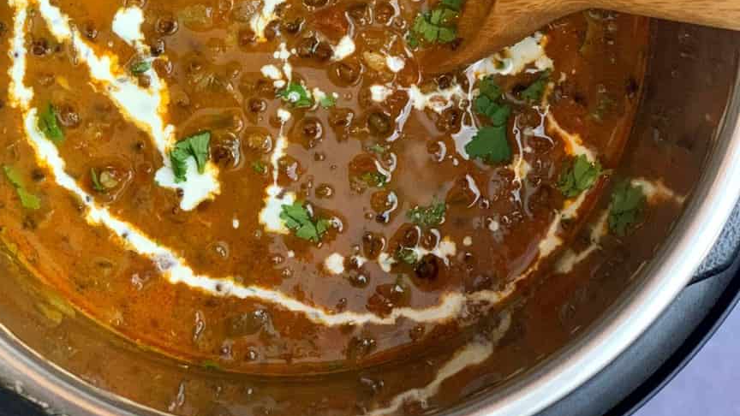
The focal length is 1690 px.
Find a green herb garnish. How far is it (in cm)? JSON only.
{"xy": [492, 133], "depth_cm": 49.3}
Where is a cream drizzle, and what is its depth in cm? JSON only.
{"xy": [156, 95], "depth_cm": 48.8}
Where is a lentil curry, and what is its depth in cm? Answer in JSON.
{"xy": [278, 21], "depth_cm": 48.9}
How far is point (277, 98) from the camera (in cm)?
48.9
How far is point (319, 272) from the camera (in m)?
0.490
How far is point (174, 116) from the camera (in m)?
0.488
